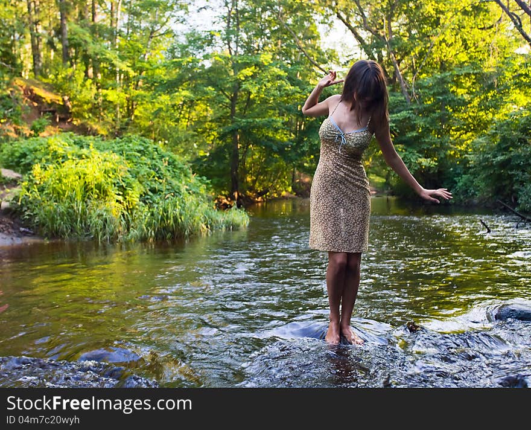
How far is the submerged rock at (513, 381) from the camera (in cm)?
274.8
